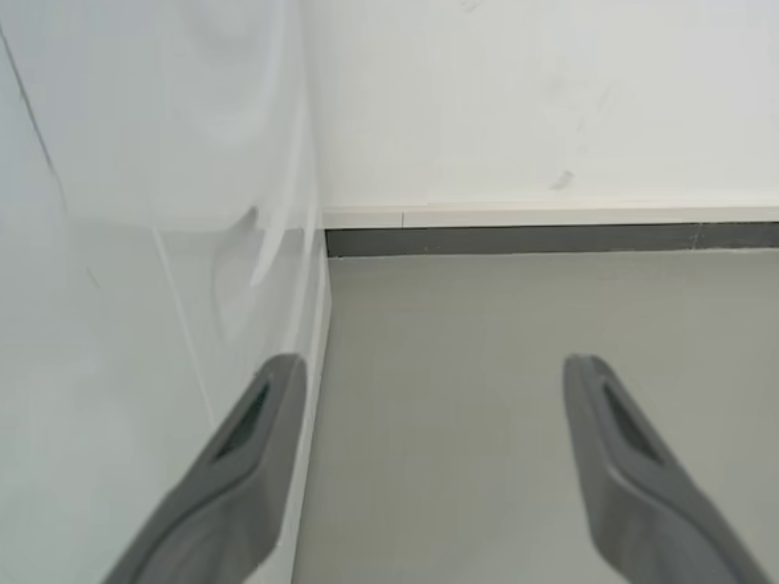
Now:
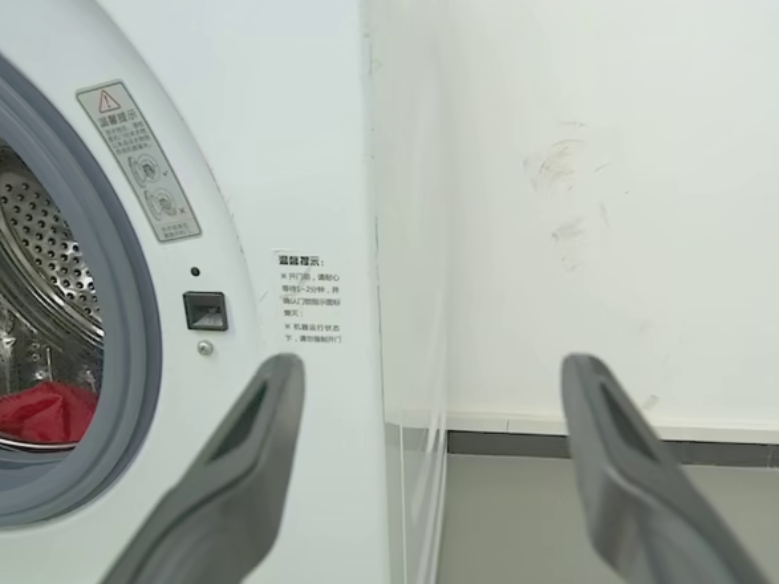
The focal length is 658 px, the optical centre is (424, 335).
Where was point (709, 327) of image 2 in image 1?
[637, 81]
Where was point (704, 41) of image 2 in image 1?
out of view
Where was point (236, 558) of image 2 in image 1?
on the gripper
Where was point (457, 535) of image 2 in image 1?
[342, 349]
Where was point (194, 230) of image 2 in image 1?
out of view
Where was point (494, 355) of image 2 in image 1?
[377, 129]
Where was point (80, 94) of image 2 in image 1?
out of view
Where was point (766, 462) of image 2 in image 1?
[692, 245]
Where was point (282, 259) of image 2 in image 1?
out of view
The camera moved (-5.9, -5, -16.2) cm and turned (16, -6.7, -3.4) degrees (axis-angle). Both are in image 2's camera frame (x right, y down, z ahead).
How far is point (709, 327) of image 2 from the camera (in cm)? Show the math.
Same point in image 1: (637, 81)
Lens distortion: small
Corrected for the turn = (637, 81) rotated by (-16, 6.7, 3.4) degrees = (719, 284)
Shift in y = 284 - 327 = -43 px
Pixels from centre = 284 - 335 = -51 px
Depth = (focal length × move down - pixels from centre × move ahead) / shift = (658 × (-5) - (-51) × (-16.2)) / (-43) = (-3290 - 826.2) / (-43) = -4116.2 / (-43) = 95.7 cm
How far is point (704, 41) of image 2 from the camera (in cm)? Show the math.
Same point in image 1: out of view, so can't triangulate
Depth ≈ 81.3 cm
